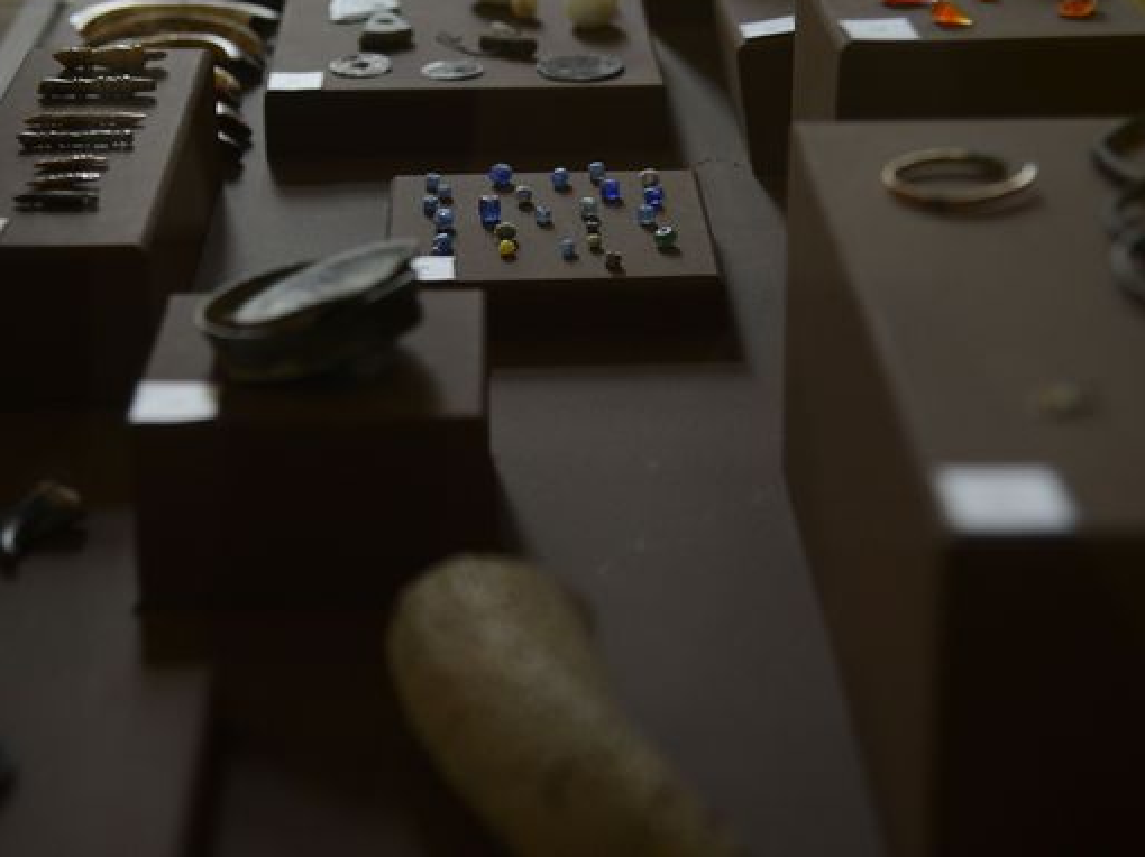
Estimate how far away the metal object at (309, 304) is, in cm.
100.4
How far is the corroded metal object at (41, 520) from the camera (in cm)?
99.5
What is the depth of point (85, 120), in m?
1.265
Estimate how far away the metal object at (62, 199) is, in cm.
115.6
